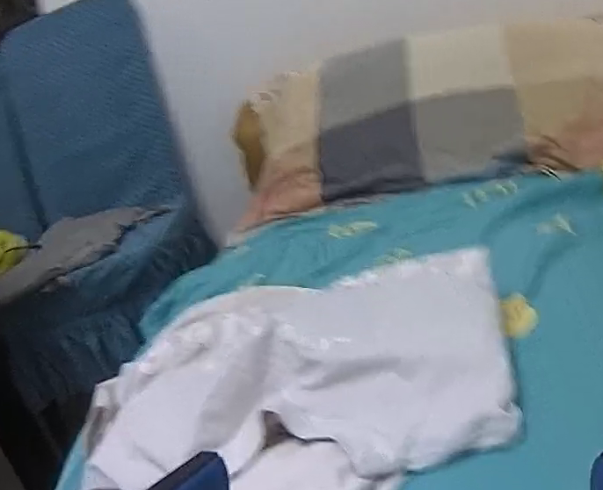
| farther item, the point at x=120, y=164 vs the point at x=600, y=125 | The point at x=120, y=164 |
| the point at x=55, y=157 depth from viewpoint | 146 centimetres |
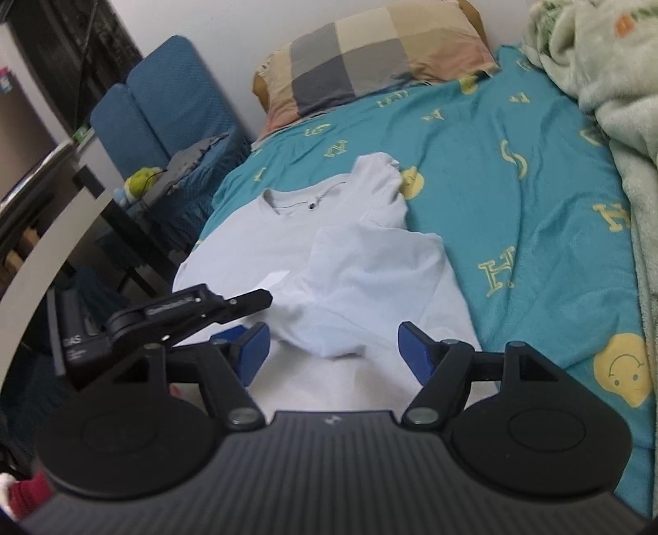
| farther item, the point at x=268, y=43 vs the point at x=369, y=317 | The point at x=268, y=43 |
| the point at x=129, y=174 depth from viewpoint | 124 centimetres |
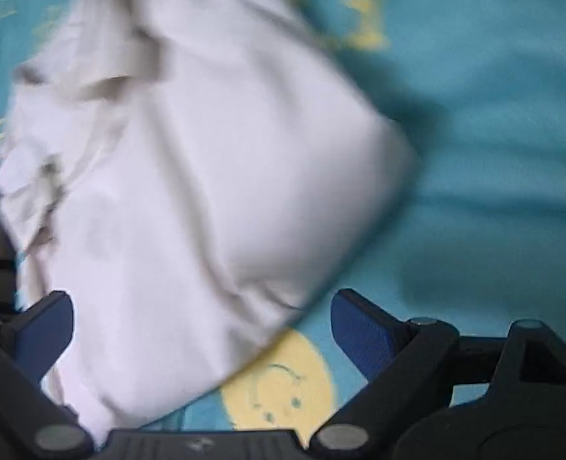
| farther item, the point at x=420, y=182 vs the point at x=186, y=53 | The point at x=186, y=53 |
| the point at x=518, y=80 depth from viewpoint | 16 centimetres |
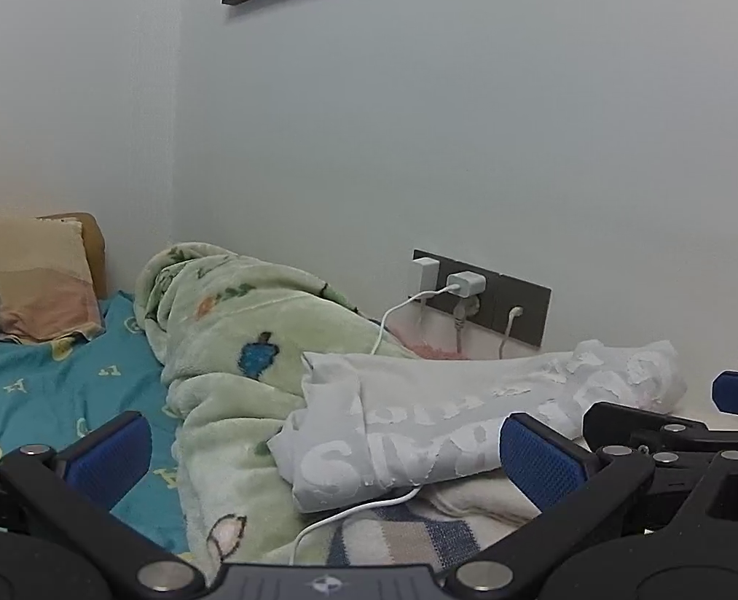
| farther item, the point at x=118, y=345 vs the point at x=497, y=111 | The point at x=118, y=345 |
| the point at x=387, y=304 depth from viewpoint | 98 centimetres |
